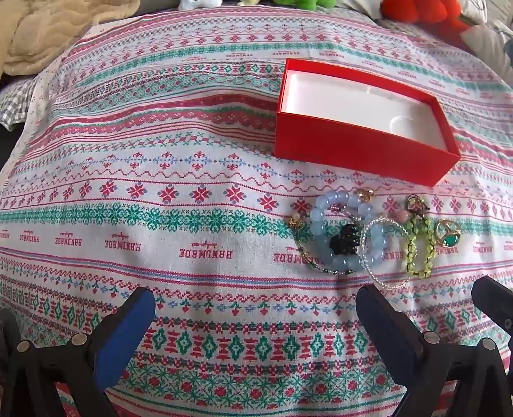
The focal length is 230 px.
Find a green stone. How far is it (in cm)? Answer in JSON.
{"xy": [453, 239], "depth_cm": 17.9}
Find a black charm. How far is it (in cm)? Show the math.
Location: (344, 243)
Opposite edges: (344, 255), (345, 224)
Span in the image = sqrt((345 - 344)^2 + (255 - 224)^2) = 31 px
Actual span ≈ 2.6 cm
Depth = focal length * actual span / span in the image = 230 * 2.6 / 31 = 19.3 cm
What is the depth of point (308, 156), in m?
0.23
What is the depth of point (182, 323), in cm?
16.5
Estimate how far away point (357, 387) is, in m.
0.14
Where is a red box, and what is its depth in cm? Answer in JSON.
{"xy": [308, 135], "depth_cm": 19.8}
